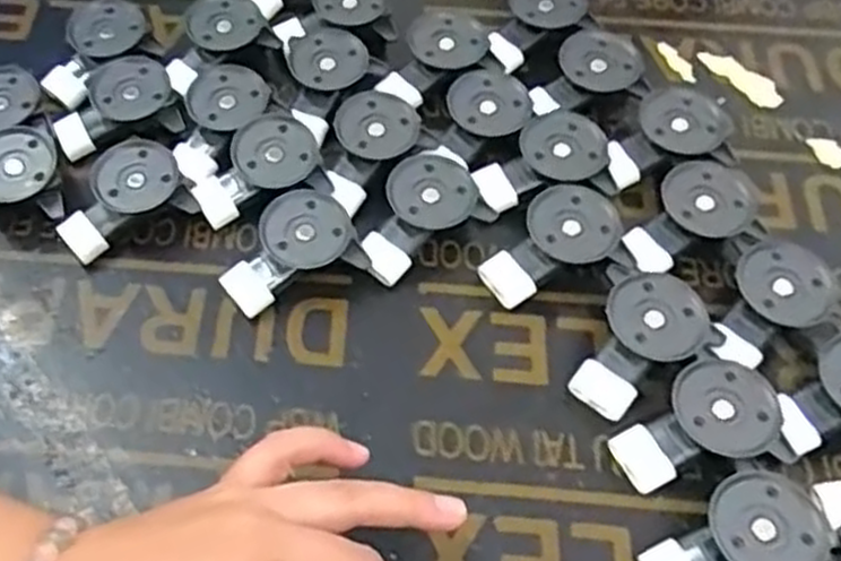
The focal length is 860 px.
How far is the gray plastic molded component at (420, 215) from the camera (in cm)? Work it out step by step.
Edges: (362, 257), (463, 165)
Actual size: about 6.8 cm
Size in the image = sqrt((463 - 362)^2 + (257 - 165)^2) = 137 px
Distance = focal length * actual size / size in the image = 860 * 6.8 / 137 = 42.7 cm
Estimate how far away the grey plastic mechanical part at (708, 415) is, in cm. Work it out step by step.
Edges: (608, 449), (774, 390)
Actual size: about 7.7 cm
Size in the image = sqrt((774 - 608)^2 + (449 - 390)^2) = 176 px
Distance = focal length * actual size / size in the image = 860 * 7.7 / 176 = 37.6 cm
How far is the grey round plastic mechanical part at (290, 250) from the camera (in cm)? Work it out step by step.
Edges: (222, 287), (341, 205)
Actual size: about 7.1 cm
Size in the image = sqrt((341 - 222)^2 + (287 - 205)^2) = 145 px
Distance = focal length * actual size / size in the image = 860 * 7.1 / 145 = 42.1 cm
